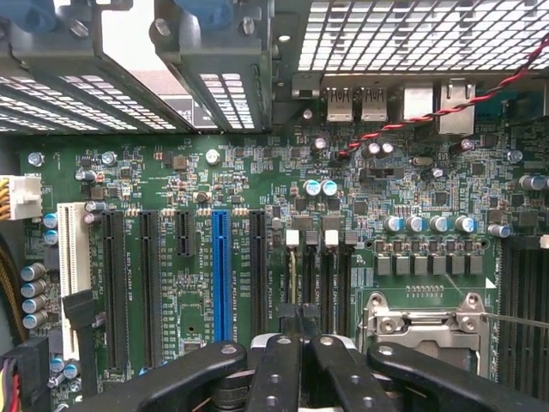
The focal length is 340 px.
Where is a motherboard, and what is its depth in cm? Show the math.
Pixel: (197, 235)
Edges: (33, 270), (500, 242)
Size in pixels = √((500 − 33)² + (270 − 242)²) = 468 px
Real size ≈ 26.6 cm
Depth = focal length × real size / size in pixels = 340 × 26.6 / 468 = 19.3 cm
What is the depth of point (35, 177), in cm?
18.6
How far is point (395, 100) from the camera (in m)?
0.170
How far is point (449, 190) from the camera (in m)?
0.191
